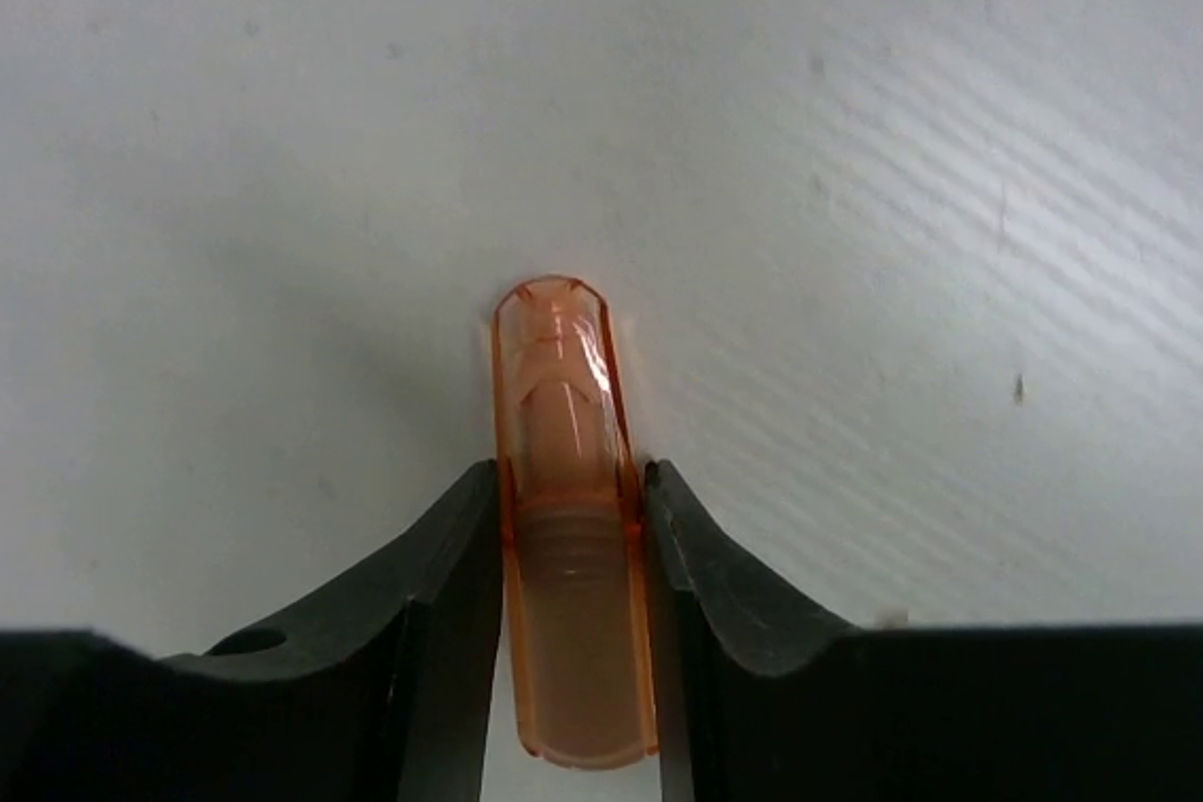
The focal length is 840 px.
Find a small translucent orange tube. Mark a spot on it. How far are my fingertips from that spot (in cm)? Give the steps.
Where the fingertips would meet: pixel (577, 479), depth ≈ 14.9 cm
Small translucent orange tube: pixel (561, 559), depth ≈ 13.7 cm
Forward = object depth - fingertip depth = 13.7 - 14.9 = -1.2 cm
Right of the fingertips ≈ -0.2 cm
Down from the fingertips ≈ 1.1 cm
Total distance = sqrt(forward^2 + right^2 + down^2) = sqrt((-1.2)^2 + (-0.2)^2 + 1.1^2) = 1.6 cm
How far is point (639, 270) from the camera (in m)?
0.147
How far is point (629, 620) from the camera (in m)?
0.138
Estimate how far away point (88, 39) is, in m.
0.149
